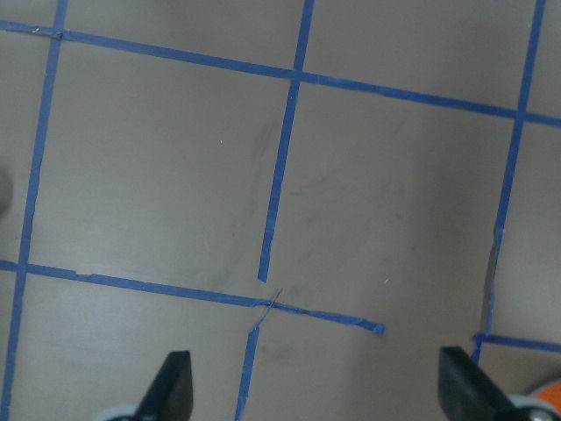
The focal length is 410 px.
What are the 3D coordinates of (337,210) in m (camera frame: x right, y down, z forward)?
(0.058, -0.002, 0.419)

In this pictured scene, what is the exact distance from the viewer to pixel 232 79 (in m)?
0.409

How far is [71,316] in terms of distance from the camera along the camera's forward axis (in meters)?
0.417

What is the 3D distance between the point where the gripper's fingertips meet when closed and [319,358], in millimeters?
283

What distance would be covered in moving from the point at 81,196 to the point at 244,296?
19.4 cm

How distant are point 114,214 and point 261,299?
0.173 meters

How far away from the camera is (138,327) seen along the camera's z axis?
1.375ft

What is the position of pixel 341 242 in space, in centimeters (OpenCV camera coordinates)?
(6.2, 3.2, 42.0)

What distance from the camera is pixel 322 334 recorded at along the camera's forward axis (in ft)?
1.393

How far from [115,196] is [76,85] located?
0.117m

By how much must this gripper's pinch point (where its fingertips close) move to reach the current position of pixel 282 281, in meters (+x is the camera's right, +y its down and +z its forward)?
(-0.011, 0.014, 0.260)

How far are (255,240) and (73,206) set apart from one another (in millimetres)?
187

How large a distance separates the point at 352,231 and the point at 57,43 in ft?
1.150

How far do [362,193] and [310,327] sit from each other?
0.149 meters

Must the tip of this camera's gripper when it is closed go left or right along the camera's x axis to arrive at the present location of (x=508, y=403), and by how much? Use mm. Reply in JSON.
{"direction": "right", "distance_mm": 50}

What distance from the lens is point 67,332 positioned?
41.7 cm

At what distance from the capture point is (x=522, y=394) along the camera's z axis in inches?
17.09

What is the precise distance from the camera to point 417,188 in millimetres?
420

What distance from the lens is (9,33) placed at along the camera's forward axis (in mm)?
401

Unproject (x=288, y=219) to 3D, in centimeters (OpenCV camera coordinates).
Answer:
(0.7, 0.8, 41.8)

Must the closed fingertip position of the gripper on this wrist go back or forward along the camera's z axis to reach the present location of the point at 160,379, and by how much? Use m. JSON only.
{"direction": "back", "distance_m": 0.036}

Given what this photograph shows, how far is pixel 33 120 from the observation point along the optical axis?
1.332 feet
